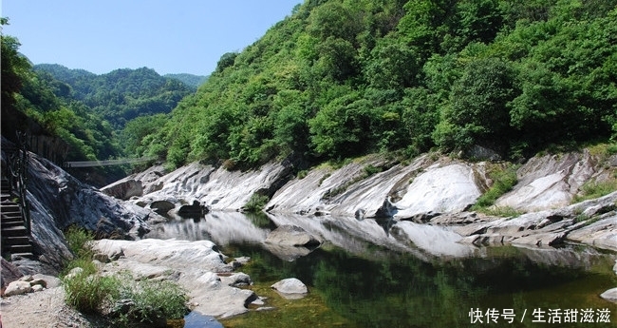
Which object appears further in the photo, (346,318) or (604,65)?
(604,65)

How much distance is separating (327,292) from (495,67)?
3107 cm

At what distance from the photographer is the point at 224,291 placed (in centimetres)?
1526

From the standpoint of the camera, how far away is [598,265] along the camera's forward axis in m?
17.4

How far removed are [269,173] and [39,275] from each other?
155ft

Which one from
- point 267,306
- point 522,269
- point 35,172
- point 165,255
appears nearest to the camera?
point 267,306

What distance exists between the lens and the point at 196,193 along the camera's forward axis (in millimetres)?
67375

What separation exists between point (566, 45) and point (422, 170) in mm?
16686

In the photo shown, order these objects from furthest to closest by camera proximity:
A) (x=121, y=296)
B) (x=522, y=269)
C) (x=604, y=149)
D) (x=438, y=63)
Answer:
(x=438, y=63)
(x=604, y=149)
(x=522, y=269)
(x=121, y=296)

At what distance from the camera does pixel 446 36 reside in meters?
62.0

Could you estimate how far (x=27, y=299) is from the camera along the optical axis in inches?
419

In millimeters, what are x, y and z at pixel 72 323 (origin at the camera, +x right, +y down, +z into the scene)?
(-4834, 3268, 9844)

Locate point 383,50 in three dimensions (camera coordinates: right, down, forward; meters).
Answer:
(9.36, -14.01, 59.59)

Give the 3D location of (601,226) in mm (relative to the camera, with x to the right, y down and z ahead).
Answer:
(14032, 3002, 23016)

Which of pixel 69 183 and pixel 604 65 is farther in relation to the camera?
pixel 604 65

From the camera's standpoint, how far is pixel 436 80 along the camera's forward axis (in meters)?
53.2

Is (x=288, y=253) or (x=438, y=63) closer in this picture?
(x=288, y=253)

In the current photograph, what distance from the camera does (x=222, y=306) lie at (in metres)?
14.0

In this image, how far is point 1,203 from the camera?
52.6 ft

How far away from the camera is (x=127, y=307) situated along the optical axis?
1106cm

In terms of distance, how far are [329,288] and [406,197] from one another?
25.0 m

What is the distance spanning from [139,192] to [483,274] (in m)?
61.8

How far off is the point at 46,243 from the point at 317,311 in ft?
32.0
